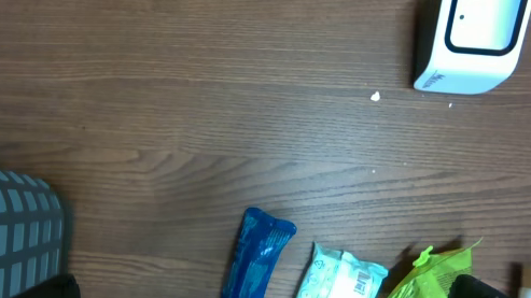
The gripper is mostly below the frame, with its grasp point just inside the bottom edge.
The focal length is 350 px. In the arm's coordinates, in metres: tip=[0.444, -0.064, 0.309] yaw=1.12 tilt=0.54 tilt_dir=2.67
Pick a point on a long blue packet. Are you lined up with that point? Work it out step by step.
Long blue packet: pixel (268, 232)
Going straight down, the gripper lands at: (254, 224)
Error right in the image ≈ 0.016 m
Error up in the image ≈ -0.009 m
Image right, in the arm's axes = (cos(yaw), sin(yaw)) = (cos(1.12), sin(1.12)) = (0.436, 0.900)
Image up, in the arm's axes = (-sin(yaw), cos(yaw)) = (-0.900, 0.436)
Move = error right · image right + error up · image up = 0.016 · (0.436, 0.900) + (-0.009) · (-0.900, 0.436) = (0.015, 0.010) m
New position = tip + move = (0.444, -0.064) + (0.015, 0.010) = (0.459, -0.054) m
Length of the move = √(0.015² + 0.010²) = 0.018 m
Lined up (within 0.02 m)? 0.018 < 0.02, so yes
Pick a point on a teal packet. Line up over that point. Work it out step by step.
Teal packet: pixel (341, 282)
Going straight down, the gripper lands at: (254, 224)
Error right in the image ≈ 0.094 m
Error up in the image ≈ -0.060 m
Image right, in the arm's axes = (cos(yaw), sin(yaw)) = (cos(1.12), sin(1.12)) = (0.436, 0.900)
Image up, in the arm's axes = (-sin(yaw), cos(yaw)) = (-0.900, 0.436)
Move = error right · image right + error up · image up = 0.094 · (0.436, 0.900) + (-0.060) · (-0.900, 0.436) = (0.095, 0.058) m
New position = tip + move = (0.444, -0.064) + (0.095, 0.058) = (0.539, -0.006) m
Length of the move = √(0.095² + 0.058²) = 0.111 m
Lined up before moving (within 0.02 m)? 0.111 ≥ 0.02, so no
